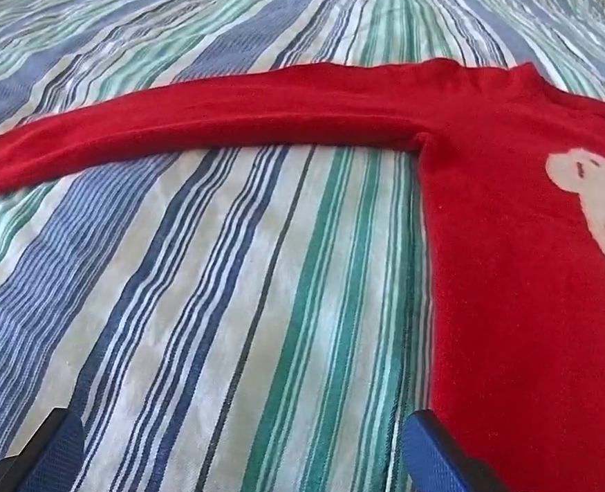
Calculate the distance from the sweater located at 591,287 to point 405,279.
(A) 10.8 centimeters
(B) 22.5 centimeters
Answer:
A
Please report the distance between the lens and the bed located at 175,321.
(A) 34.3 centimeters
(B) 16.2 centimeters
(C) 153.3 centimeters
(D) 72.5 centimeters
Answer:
B
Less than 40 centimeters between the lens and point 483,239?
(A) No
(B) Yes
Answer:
B
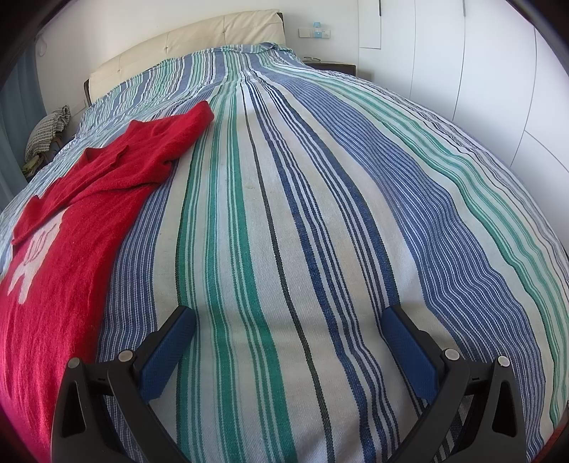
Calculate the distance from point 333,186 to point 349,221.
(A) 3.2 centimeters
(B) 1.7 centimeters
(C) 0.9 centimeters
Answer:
A
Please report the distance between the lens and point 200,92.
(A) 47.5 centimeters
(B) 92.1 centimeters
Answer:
A
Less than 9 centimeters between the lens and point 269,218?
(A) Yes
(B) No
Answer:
B
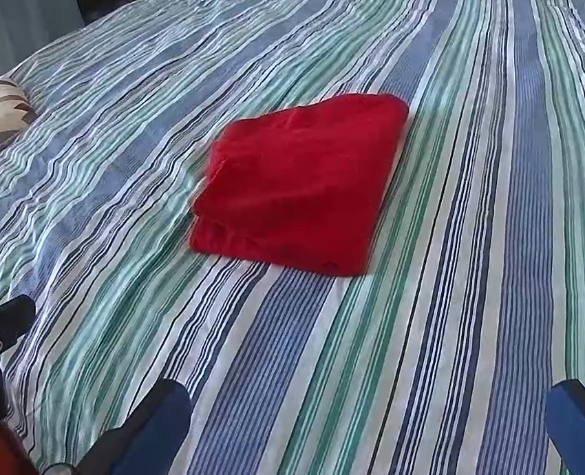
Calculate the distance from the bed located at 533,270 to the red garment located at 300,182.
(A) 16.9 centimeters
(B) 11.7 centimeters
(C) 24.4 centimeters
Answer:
C
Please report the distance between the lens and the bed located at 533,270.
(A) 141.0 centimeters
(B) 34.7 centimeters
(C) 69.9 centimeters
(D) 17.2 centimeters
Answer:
B
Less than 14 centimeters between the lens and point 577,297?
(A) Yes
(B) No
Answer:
B
